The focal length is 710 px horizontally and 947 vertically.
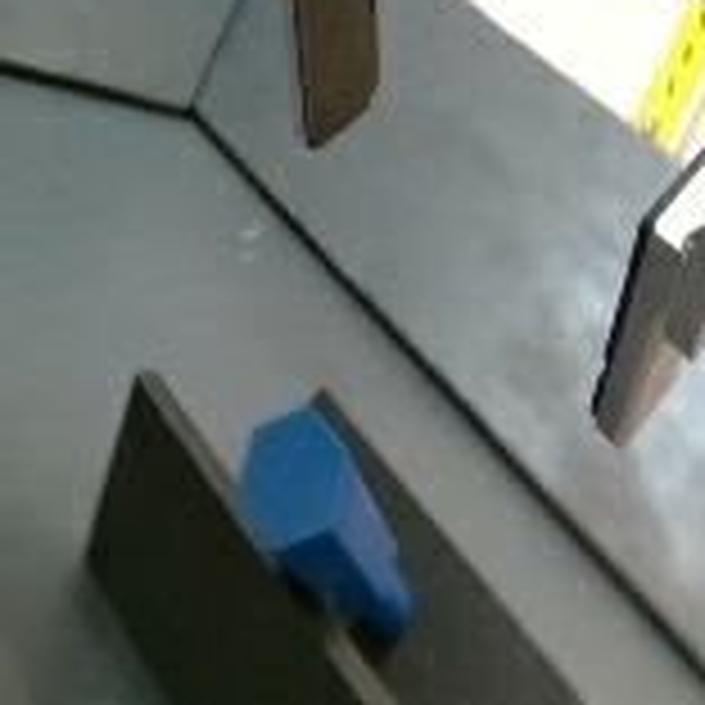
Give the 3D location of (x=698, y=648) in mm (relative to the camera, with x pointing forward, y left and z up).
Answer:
(322, -166, -107)

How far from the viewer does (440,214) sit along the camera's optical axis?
0.450 meters

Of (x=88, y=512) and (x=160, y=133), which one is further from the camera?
(x=160, y=133)

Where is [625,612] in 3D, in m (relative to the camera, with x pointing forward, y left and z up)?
(0.331, -0.133, -0.095)

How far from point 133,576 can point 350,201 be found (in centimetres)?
30.2

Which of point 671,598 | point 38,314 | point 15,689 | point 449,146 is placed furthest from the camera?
point 449,146

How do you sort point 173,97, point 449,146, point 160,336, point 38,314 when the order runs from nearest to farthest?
point 38,314, point 160,336, point 449,146, point 173,97

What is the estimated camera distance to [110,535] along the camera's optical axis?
201 millimetres

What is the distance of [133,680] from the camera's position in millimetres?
188

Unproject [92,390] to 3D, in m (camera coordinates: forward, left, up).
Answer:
(0.263, 0.093, -0.011)

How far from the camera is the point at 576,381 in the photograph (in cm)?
38.8

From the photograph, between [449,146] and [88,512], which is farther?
[449,146]

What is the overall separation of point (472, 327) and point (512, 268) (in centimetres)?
4.0

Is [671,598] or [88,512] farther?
[671,598]

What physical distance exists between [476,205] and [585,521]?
16.9 cm

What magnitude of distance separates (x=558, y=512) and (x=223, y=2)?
1.247ft

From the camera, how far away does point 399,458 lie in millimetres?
333

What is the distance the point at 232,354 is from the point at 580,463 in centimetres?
18.6

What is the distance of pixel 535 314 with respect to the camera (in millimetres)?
410

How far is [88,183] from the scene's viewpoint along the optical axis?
375mm

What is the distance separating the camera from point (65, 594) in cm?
19.7

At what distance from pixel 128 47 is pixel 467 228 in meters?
0.238

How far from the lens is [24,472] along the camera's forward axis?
221 mm
